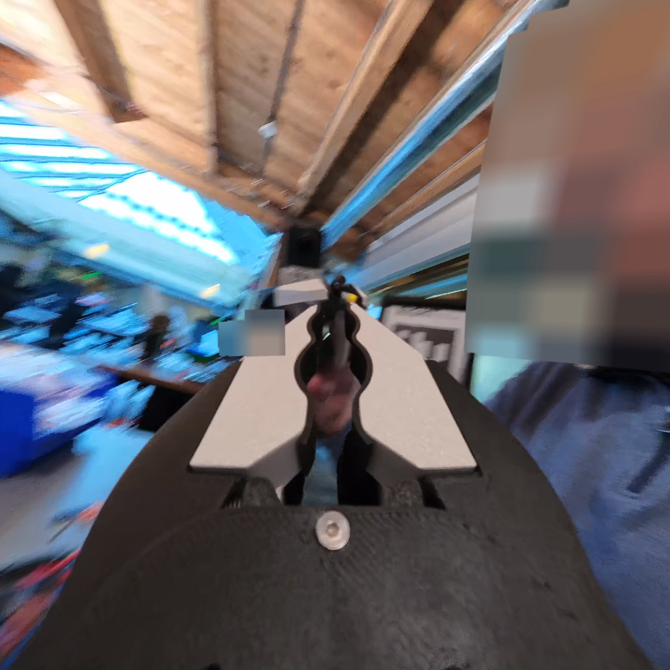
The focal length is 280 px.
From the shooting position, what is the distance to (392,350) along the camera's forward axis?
0.099 metres

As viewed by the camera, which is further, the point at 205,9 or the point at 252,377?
the point at 205,9

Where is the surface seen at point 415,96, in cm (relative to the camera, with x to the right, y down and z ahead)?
(69.7, -207.2, 244.6)

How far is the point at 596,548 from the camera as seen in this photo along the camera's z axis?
215mm

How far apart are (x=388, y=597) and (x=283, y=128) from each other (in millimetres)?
3947

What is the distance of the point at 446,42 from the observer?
2.034m

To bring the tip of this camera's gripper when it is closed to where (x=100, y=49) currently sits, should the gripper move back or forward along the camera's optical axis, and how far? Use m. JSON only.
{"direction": "forward", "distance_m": 2.668}

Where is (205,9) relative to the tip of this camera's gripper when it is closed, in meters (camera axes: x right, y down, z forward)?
(-0.917, -2.284, 1.837)

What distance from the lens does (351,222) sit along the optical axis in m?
3.021

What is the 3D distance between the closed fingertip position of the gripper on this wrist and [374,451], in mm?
94

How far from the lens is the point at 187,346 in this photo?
3.018m

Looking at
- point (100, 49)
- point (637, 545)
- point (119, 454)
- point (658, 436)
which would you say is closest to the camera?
point (637, 545)

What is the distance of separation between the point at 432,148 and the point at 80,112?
421.0 cm

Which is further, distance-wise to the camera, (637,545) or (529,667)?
(637,545)

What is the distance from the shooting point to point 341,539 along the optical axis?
5.0 cm

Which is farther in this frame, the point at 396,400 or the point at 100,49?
the point at 100,49

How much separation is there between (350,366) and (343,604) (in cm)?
7.5

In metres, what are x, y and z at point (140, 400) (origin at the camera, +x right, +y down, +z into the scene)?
(-1.921, 0.644, 2.780)

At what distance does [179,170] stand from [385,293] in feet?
11.393

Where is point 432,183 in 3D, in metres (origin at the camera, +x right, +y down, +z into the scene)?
(1.117, -1.747, 3.231)

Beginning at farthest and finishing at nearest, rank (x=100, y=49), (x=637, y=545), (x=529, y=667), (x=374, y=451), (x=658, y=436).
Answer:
1. (x=100, y=49)
2. (x=658, y=436)
3. (x=637, y=545)
4. (x=374, y=451)
5. (x=529, y=667)

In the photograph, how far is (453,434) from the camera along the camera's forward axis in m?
0.070

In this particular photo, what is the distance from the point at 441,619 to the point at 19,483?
47.4cm

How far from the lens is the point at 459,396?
8.1 centimetres

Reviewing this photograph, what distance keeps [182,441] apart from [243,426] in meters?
0.014

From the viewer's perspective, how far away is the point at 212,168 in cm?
375.2

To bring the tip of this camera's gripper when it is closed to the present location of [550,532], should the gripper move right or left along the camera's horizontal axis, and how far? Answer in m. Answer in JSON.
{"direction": "right", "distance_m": 0.040}
